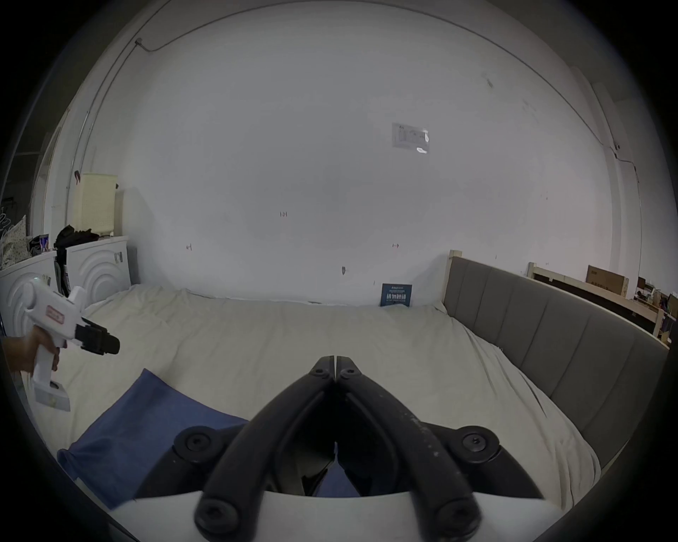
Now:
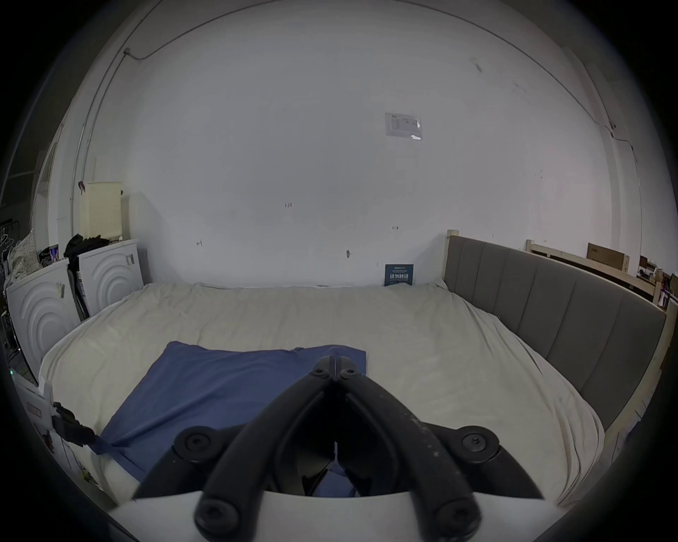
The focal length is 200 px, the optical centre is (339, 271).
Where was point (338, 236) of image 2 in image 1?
[334, 251]
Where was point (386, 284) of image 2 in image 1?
[381, 304]
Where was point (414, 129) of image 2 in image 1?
[422, 142]
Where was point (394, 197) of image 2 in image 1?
[396, 213]
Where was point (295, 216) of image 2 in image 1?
[290, 226]
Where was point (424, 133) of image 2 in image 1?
[431, 146]
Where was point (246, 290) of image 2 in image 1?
[233, 302]
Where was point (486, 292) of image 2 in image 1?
[489, 321]
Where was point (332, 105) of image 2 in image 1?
[337, 111]
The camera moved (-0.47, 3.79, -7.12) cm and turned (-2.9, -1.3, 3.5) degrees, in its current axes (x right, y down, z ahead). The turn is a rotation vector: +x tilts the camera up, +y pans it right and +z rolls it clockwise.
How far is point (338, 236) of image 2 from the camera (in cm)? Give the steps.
In image 1: (334, 251)
Lens distortion: small
Corrected for the turn = (334, 251) rotated by (2.9, 1.3, -3.5) degrees = (337, 241)
Disparity in y = 241 - 236 = 5 px, too small to triangulate
Estimated depth ≈ 112.7 cm
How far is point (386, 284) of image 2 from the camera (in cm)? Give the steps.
In image 1: (381, 304)
Lens distortion: small
Corrected for the turn = (381, 304) rotated by (2.9, 1.3, -3.5) degrees = (387, 291)
Disparity in y = 291 - 284 = 7 px, too small to triangulate
Estimated depth ≈ 119.9 cm
